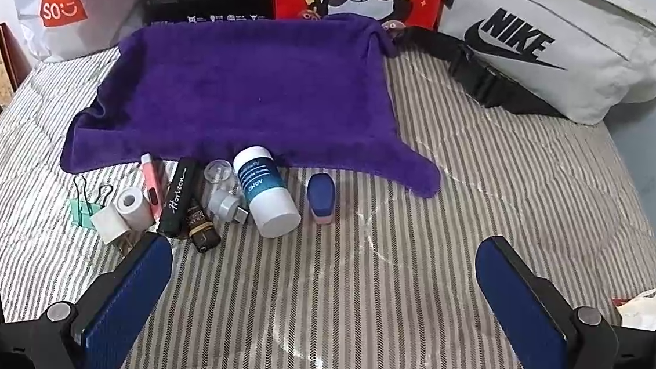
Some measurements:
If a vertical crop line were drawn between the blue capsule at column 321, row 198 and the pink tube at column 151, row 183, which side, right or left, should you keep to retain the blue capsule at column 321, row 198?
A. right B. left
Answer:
A
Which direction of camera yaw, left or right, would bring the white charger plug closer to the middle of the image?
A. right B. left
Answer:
B
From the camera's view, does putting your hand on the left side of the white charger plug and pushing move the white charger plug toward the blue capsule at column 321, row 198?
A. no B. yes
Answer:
B
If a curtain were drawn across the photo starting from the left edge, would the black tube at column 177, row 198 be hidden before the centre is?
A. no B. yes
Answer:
B
